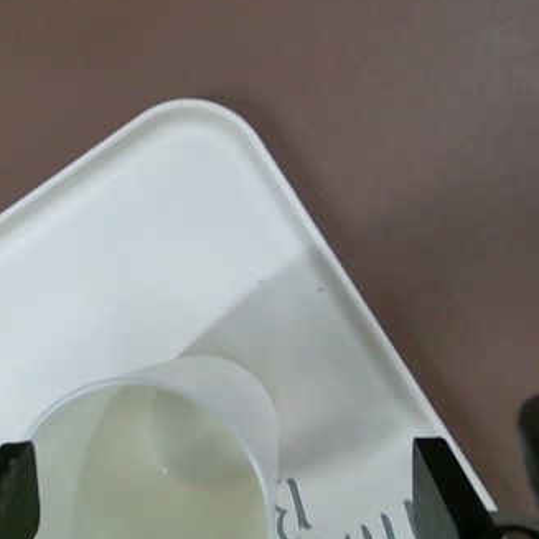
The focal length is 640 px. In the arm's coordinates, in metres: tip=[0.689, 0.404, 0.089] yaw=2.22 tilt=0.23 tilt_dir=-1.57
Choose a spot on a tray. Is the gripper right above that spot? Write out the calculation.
Tray: pixel (168, 246)
Where the gripper would land: (275, 375)
Error right in the picture ≈ -0.042 m
Error up in the picture ≈ 0.051 m
Picture right, in the arm's axes = (cos(yaw), sin(yaw)) = (cos(2.22), sin(2.22)) = (-0.605, 0.797)
Picture up, in the arm's axes = (-sin(yaw), cos(yaw)) = (-0.797, -0.605)
Move = error right × picture right + error up × picture up = -0.042 × (-0.605, 0.797) + 0.051 × (-0.797, -0.605) = (-0.015, -0.064) m
New position = tip + move = (0.689, 0.404) + (-0.015, -0.064) = (0.674, 0.340) m
Length of the move = √((-0.015)² + (-0.064)²) = 0.066 m
Lined up (within 0.02 m)? 0.066 ≥ 0.02, so no
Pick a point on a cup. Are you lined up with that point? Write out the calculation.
Cup: pixel (157, 457)
Where the gripper would land: (275, 375)
Error right in the picture ≈ -0.044 m
Error up in the picture ≈ -0.030 m
Picture right, in the arm's axes = (cos(yaw), sin(yaw)) = (cos(2.22), sin(2.22)) = (-0.605, 0.797)
Picture up, in the arm's axes = (-sin(yaw), cos(yaw)) = (-0.797, -0.605)
Move = error right × picture right + error up × picture up = -0.044 × (-0.605, 0.797) + (-0.030) × (-0.797, -0.605) = (0.051, -0.017) m
New position = tip + move = (0.689, 0.404) + (0.051, -0.017) = (0.740, 0.387) m
Length of the move = √(0.051² + (-0.017)²) = 0.054 m
Lined up (within 0.02 m)? 0.054 ≥ 0.02, so no
